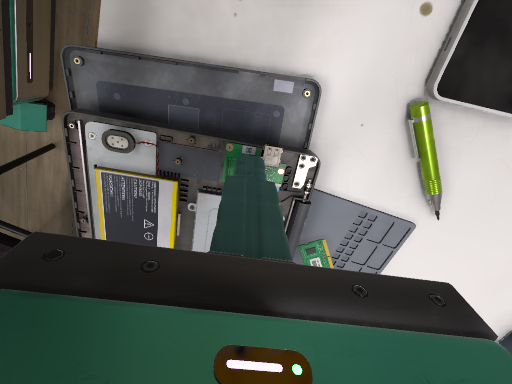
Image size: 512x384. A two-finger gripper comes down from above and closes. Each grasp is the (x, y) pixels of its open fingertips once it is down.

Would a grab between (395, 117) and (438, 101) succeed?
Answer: No

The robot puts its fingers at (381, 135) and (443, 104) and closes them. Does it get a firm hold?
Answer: No

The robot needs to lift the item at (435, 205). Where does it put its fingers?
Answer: [[406, 174], [445, 159]]

